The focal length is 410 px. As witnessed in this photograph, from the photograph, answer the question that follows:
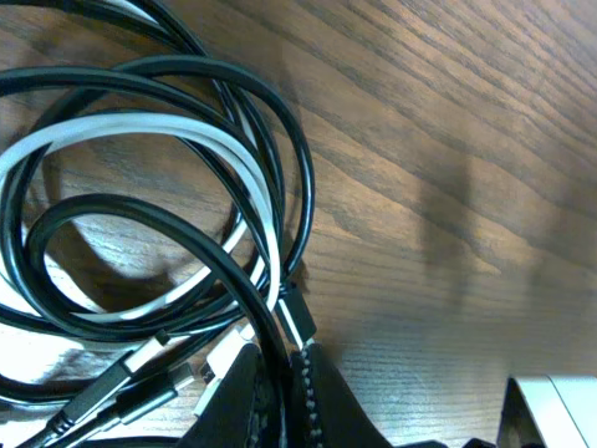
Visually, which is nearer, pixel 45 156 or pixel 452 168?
pixel 45 156

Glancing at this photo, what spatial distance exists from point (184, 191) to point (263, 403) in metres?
0.079

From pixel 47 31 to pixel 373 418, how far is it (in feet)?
0.721

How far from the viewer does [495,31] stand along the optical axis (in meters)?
0.177

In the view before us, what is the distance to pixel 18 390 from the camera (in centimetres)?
12.8

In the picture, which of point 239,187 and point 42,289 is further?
point 239,187

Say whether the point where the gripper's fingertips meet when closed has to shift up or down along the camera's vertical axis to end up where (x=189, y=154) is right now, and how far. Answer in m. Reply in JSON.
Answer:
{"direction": "up", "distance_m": 0.057}

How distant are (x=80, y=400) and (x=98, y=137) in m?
0.084

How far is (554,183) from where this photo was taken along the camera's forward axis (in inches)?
8.99

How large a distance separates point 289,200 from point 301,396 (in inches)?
3.34

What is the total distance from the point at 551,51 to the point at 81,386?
0.249 m

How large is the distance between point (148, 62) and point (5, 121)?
0.139 ft

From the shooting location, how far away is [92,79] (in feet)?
0.331

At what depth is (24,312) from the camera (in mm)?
120

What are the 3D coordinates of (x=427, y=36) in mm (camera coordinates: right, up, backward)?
(51, 75, -162)

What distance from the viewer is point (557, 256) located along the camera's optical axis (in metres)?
0.251

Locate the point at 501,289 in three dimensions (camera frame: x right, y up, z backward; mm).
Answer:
(117, -37, -235)

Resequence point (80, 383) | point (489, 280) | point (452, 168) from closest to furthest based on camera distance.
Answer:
point (80, 383), point (452, 168), point (489, 280)

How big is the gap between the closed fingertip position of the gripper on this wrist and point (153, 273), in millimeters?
66

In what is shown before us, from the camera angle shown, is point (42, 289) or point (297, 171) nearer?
point (42, 289)

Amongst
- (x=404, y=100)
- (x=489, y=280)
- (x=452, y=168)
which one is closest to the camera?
(x=404, y=100)

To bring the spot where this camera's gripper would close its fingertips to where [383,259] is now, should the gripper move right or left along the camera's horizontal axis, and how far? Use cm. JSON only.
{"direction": "right", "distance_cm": 4.3}

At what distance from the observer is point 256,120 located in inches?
5.34

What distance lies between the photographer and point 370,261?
0.183 metres

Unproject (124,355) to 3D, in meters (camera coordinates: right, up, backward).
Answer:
(-0.058, -0.044, -0.133)

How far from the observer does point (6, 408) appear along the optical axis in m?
0.128

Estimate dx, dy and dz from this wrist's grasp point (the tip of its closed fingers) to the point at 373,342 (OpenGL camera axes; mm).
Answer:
(41, -24, -104)
